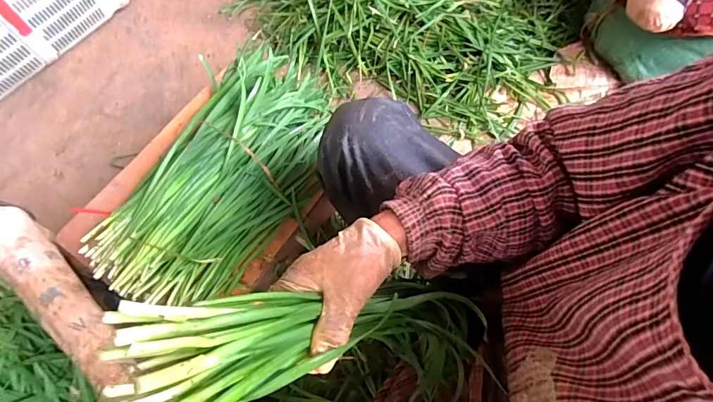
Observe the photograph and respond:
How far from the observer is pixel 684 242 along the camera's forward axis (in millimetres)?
199

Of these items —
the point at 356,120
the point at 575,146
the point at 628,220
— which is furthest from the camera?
the point at 356,120

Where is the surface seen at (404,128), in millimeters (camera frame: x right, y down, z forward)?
(56, -85, 482)

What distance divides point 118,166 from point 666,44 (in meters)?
1.264

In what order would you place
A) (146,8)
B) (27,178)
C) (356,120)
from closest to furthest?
(356,120) → (27,178) → (146,8)

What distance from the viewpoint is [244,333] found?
26.4cm

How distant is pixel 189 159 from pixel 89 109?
0.599m

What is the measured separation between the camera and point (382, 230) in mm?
356

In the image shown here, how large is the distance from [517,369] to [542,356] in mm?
31

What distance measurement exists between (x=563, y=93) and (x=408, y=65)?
0.382 m

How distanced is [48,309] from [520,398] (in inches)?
21.50

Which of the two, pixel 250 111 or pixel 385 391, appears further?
pixel 250 111

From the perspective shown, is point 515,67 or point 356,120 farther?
point 515,67

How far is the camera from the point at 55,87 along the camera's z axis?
1.037m

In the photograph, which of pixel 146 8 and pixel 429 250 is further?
pixel 146 8

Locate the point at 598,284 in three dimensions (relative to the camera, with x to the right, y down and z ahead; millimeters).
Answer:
(164, 56, 280)

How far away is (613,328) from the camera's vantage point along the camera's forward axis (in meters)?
0.247

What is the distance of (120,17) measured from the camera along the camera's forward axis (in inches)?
44.35

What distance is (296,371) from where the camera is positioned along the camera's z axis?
293mm

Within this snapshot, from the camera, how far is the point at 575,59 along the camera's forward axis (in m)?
1.039

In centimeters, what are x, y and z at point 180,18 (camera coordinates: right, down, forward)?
(-47.9, -49.6, 113.0)

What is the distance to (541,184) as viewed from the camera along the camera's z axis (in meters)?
0.362

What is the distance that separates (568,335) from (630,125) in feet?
0.544
